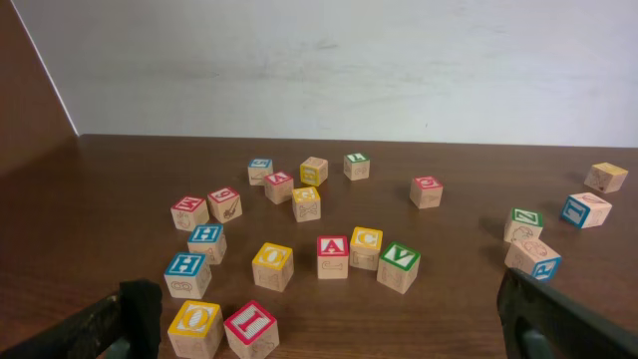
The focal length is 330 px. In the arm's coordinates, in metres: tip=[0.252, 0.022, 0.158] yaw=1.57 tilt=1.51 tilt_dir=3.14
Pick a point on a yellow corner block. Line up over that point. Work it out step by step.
Yellow corner block: at (195, 315)
Going straight down, the gripper lands: below the image
Error right in the image: about -0.096 m
Error up in the image: about 0.102 m
Image right, in the arm's axes = (cos(yaw), sin(yaw)) = (cos(1.57), sin(1.57)) = (0.001, 1.000)
Image up, in the arm's axes = (-sin(yaw), cos(yaw)) = (-1.000, 0.001)
Move = error right * image right + error up * image up = -0.096 * (0.001, 1.000) + 0.102 * (-1.000, 0.001) = (-0.102, -0.096) m
New position = tip + move = (0.252, 0.022) + (-0.102, -0.096) = (0.150, -0.074) m
Distance to move = sqrt((-0.102)^2 + (-0.096)^2) = 0.140 m
Already lined up (within 0.02 m)? 0.140 >= 0.02, so no
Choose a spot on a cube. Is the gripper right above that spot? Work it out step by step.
Cube: at (585, 209)
Going straight down, the gripper lands: below the image
Error right in the image: about 0.314 m
Error up in the image: about 0.245 m
Image right, in the arm's axes = (cos(yaw), sin(yaw)) = (cos(1.57), sin(1.57)) = (0.001, 1.000)
Image up, in the arm's axes = (-sin(yaw), cos(yaw)) = (-1.000, 0.001)
Move = error right * image right + error up * image up = 0.314 * (0.001, 1.000) + 0.245 * (-1.000, 0.001) = (-0.245, 0.314) m
New position = tip + move = (0.252, 0.022) + (-0.245, 0.314) = (0.007, 0.336) m
Distance to move = sqrt((-0.245)^2 + 0.314^2) = 0.398 m
Lined up (within 0.02 m)? 0.398 >= 0.02, so no
